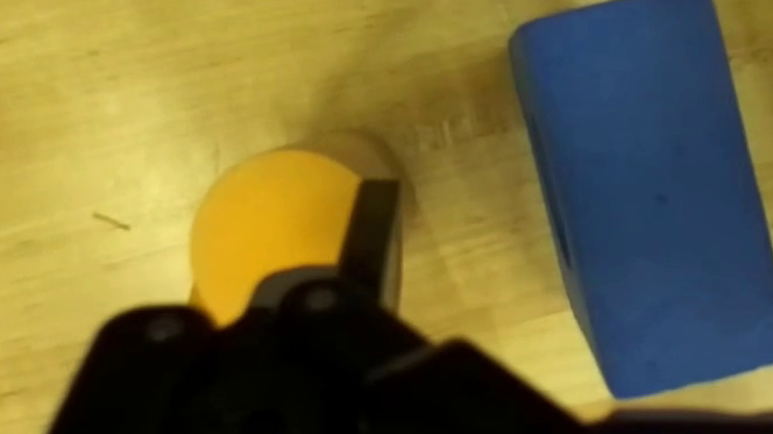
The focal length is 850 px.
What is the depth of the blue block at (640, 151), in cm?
16.2
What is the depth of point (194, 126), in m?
0.237
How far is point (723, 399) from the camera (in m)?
0.235
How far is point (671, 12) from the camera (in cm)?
16.0
